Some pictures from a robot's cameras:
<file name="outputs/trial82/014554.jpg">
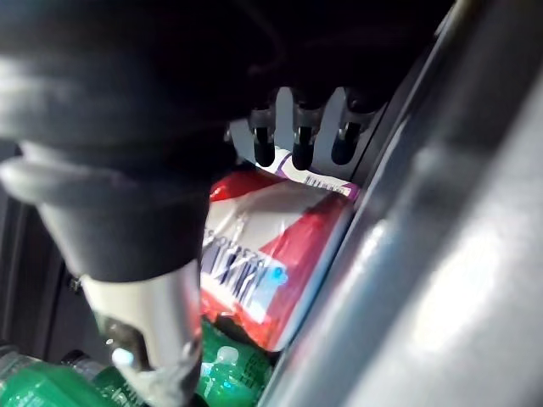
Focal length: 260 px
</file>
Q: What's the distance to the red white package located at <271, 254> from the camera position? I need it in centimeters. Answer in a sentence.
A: From the look of it, the red white package located at <271, 254> is 9.9 centimetres from the camera.
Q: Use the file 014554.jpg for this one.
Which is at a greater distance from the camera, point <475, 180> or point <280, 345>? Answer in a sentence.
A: Between point <475, 180> and point <280, 345>, the more distant from the lens is point <280, 345>.
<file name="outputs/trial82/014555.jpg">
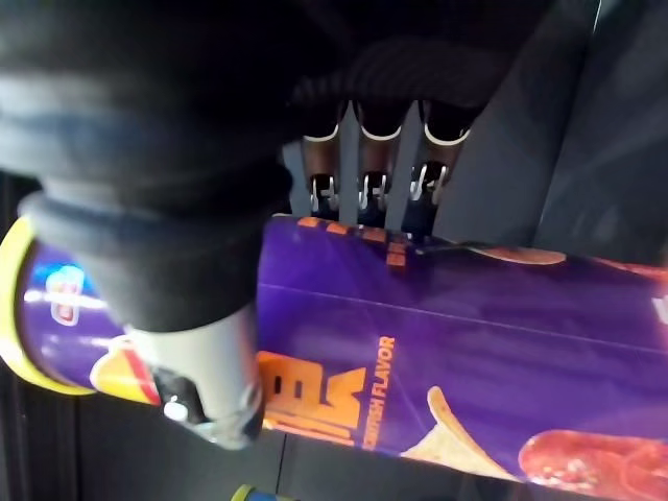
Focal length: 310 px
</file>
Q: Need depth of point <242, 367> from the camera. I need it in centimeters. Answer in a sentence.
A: From where the picture was taken, point <242, 367> is about 7.3 centimetres away.
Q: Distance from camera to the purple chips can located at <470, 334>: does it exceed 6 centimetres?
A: Yep
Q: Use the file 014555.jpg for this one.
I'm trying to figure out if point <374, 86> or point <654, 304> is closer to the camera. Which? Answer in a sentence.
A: Comparing point <374, 86> and point <654, 304>, the smaller distance from the camera belongs to point <374, 86>.
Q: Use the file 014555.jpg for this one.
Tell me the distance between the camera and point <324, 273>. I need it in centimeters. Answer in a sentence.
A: From the lens, point <324, 273> is about 9.7 centimetres away.
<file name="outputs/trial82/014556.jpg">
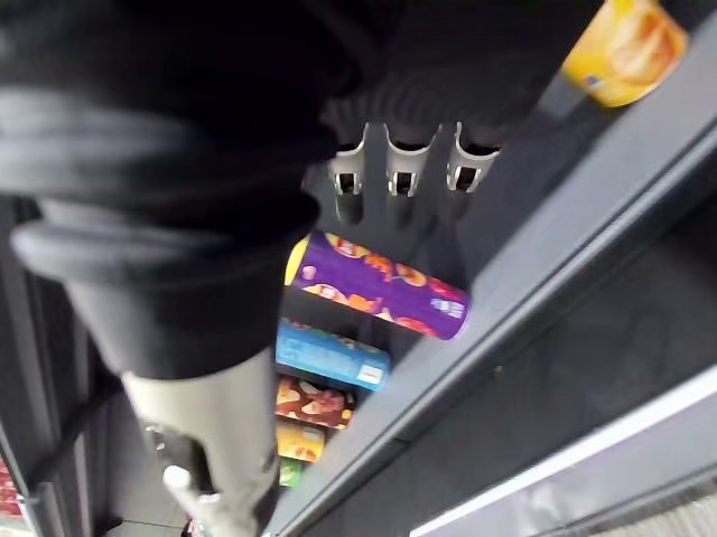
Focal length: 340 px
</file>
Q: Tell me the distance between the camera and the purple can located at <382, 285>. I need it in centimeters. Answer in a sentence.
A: In camera coordinates, the purple can located at <382, 285> has a depth of 33.7 centimetres.
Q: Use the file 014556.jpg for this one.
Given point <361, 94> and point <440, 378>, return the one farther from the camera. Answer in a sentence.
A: Between point <361, 94> and point <440, 378>, the object deeper in the scene is point <440, 378>.
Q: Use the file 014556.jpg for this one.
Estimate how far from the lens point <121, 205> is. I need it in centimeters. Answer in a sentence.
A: Looking through the camera, point <121, 205> is about 4.5 centimetres away.
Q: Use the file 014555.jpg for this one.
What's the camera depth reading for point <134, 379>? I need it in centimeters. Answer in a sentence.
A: The camera is separated from point <134, 379> by 9.8 centimetres.
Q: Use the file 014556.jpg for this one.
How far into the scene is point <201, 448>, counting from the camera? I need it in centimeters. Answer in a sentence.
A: Measured from the camera, point <201, 448> is 7.9 centimetres away.
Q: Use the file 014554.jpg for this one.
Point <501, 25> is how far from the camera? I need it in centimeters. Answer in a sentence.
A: The image puts point <501, 25> at a depth of 5.6 centimetres.
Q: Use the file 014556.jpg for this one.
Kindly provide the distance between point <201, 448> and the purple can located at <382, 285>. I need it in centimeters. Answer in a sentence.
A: The distance from point <201, 448> to the purple can located at <382, 285> is 26.9 centimetres.
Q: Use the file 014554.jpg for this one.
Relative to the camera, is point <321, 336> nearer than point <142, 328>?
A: Nope
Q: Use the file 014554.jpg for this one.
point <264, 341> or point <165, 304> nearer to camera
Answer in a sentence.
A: Between point <165, 304> and point <264, 341>, the nearer to the camera turns out to be point <165, 304>.
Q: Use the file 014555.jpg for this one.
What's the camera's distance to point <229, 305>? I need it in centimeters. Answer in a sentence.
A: Along the camera's viewing axis, point <229, 305> is 6.1 centimetres out.
